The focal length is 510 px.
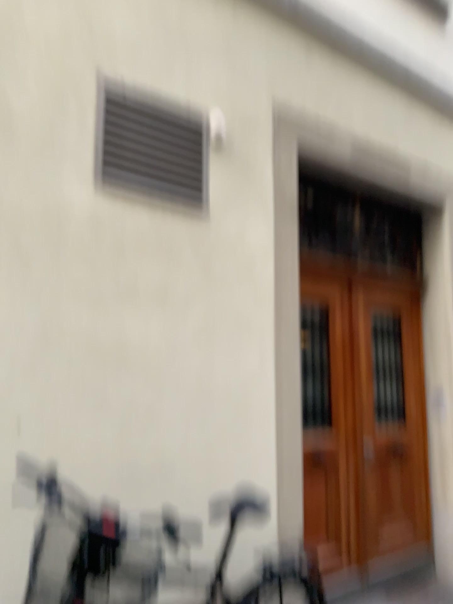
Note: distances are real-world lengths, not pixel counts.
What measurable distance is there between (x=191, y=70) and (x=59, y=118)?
0.80 metres

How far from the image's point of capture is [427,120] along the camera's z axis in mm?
4008

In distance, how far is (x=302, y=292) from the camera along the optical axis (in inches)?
134

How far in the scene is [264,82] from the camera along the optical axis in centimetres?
289

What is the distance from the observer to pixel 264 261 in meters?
2.77

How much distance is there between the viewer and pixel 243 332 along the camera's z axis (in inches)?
104

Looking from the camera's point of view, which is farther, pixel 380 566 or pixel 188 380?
pixel 380 566

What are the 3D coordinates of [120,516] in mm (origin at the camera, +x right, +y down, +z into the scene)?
(-441, 891, 2102)

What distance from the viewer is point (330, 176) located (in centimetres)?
350

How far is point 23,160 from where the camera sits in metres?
2.02

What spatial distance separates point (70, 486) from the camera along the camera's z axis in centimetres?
203

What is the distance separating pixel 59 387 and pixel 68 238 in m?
0.60

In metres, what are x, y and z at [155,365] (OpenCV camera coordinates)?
(-0.32, 0.30, 2.31)

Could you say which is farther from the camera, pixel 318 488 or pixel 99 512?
pixel 318 488

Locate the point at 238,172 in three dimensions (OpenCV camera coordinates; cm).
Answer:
(6, -68, 271)

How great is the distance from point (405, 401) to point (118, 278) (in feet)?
8.73

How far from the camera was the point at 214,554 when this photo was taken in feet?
7.73

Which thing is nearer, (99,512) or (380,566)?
(99,512)

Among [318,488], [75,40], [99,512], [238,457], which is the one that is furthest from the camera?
[318,488]

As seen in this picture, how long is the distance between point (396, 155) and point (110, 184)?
7.40ft

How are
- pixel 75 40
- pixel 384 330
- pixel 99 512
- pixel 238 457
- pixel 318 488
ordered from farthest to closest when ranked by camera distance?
pixel 384 330 > pixel 318 488 > pixel 238 457 > pixel 75 40 > pixel 99 512

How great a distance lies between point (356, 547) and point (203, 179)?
2.60 m

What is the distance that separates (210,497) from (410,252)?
2907 mm
